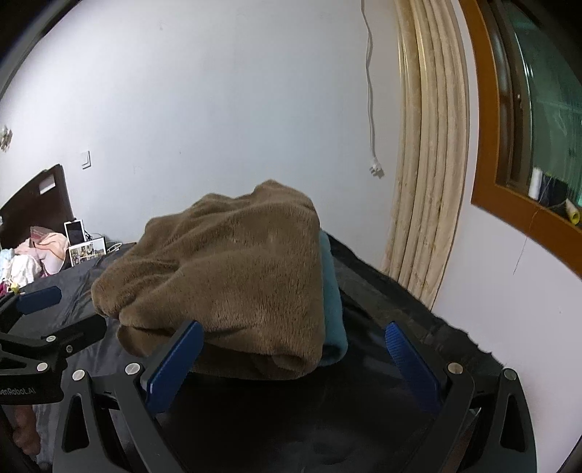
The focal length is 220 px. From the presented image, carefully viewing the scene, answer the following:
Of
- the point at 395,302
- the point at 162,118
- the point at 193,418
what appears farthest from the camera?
the point at 162,118

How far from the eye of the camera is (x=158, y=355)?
0.073 m

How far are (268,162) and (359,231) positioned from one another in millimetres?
641

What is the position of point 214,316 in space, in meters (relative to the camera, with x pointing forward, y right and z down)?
(0.111, -0.042, 0.032)

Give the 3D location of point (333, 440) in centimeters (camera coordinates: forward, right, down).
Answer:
(14.0, 3.3, 15.5)

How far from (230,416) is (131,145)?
125.2 centimetres

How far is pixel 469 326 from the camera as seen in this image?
2.569 ft

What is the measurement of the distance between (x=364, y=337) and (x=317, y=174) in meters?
0.980

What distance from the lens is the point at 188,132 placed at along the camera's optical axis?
87.1cm

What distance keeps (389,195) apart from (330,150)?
0.440 meters

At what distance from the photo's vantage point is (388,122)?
38.03 inches

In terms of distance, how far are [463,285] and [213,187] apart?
1.290m

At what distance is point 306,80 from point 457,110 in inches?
27.37

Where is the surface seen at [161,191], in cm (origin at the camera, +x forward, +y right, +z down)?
(98.1, -68.7, -33.5)

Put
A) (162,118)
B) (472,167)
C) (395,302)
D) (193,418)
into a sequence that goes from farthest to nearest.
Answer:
(162,118)
(472,167)
(395,302)
(193,418)

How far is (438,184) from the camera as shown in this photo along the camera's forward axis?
31.21 inches

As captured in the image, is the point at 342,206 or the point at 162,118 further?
the point at 342,206

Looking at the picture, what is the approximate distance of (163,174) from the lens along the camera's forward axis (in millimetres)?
943

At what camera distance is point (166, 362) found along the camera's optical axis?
7.0cm

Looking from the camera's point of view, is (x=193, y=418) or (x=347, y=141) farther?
(x=347, y=141)

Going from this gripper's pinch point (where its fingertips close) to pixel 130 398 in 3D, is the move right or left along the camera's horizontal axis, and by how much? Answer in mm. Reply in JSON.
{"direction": "left", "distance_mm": 53}

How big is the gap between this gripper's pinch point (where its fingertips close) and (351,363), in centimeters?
12.2

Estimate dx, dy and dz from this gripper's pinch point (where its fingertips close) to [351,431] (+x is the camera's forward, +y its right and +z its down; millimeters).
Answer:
(16, 48, 114)

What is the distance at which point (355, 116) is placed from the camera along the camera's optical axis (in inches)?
37.09

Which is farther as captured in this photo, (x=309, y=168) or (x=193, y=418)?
(x=309, y=168)

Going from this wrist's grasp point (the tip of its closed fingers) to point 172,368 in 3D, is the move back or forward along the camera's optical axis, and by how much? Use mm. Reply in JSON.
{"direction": "back", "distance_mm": 56}

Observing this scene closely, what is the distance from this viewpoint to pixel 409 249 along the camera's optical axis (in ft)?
3.658
